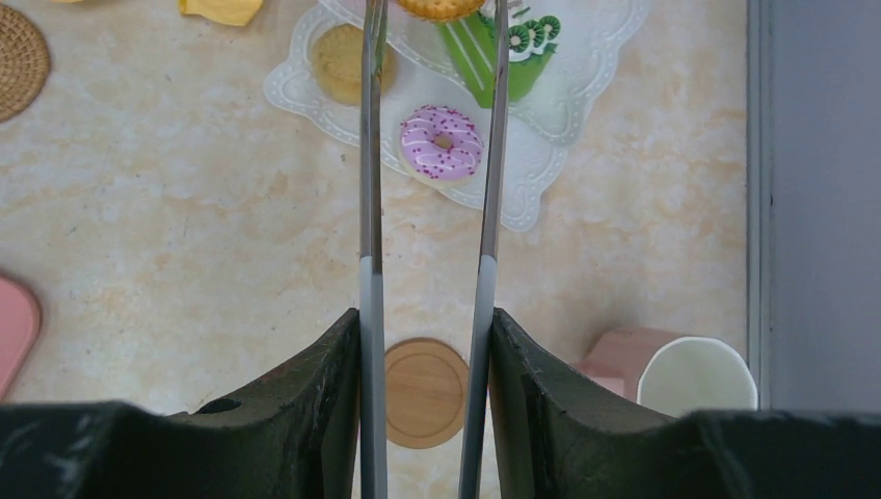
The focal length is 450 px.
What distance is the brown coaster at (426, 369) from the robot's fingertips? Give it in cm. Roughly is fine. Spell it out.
twenty-four centimetres

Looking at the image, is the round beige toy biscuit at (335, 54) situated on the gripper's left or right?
left

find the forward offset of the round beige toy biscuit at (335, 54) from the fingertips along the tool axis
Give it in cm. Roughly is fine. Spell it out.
twenty-six centimetres

